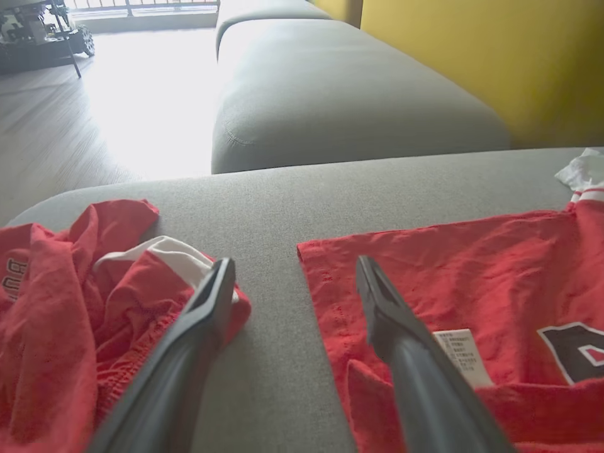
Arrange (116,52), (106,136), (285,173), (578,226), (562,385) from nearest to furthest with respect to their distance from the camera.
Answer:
(562,385), (578,226), (285,173), (106,136), (116,52)

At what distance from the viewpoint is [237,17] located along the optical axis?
1.35 meters

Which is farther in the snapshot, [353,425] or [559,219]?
[559,219]

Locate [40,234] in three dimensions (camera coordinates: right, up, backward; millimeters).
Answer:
(-190, -6, -213)

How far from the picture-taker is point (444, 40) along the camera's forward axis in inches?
30.19

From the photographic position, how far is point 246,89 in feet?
2.02

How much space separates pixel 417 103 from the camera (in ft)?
1.90

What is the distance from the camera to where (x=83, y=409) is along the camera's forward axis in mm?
138

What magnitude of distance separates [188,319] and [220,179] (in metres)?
0.29

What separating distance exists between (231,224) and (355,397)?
0.573ft

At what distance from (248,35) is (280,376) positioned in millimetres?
1105

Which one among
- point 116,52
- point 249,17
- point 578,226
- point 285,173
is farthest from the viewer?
point 116,52

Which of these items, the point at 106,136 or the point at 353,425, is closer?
the point at 353,425

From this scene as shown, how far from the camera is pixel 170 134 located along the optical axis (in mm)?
1231

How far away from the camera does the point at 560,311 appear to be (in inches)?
8.19

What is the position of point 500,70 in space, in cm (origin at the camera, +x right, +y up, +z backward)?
(40.3, 31.7, -61.7)

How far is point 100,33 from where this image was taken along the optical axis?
2.62 metres

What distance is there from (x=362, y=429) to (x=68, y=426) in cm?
13.8

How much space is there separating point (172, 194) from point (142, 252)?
13.2cm

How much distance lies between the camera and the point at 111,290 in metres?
0.19

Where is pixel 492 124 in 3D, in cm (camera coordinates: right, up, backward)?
(36.9, 19.8, -59.7)

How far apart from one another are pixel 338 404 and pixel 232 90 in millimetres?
628

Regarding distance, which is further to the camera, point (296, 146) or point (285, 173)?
point (296, 146)
